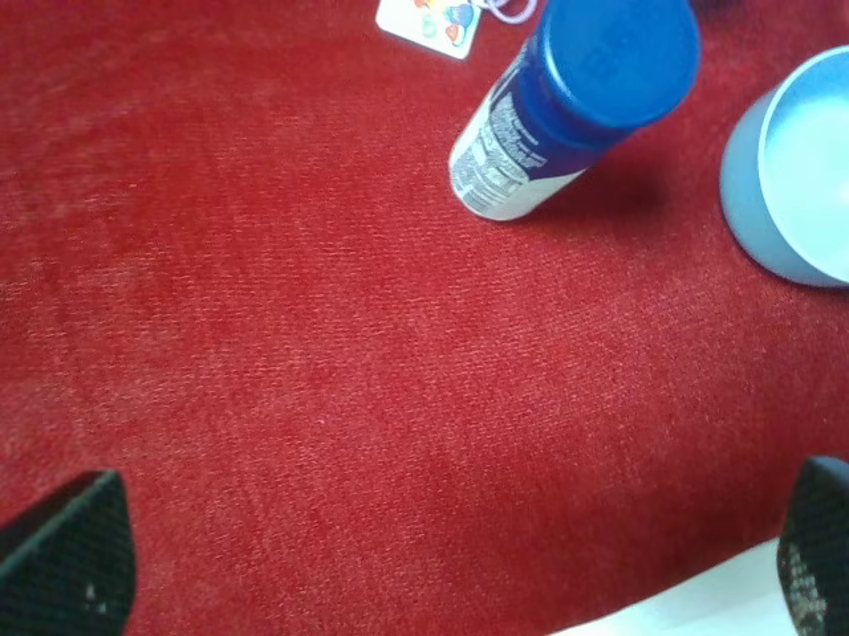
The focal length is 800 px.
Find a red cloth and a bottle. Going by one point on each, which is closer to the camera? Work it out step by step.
Red cloth: pixel (385, 411), depth ≈ 39.8 cm
Bottle: pixel (605, 66), depth ≈ 23.7 cm
Depths: 23.7 < 39.8
Closer: bottle
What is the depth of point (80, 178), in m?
0.381
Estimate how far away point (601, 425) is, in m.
0.414
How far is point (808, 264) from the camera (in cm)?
37.5
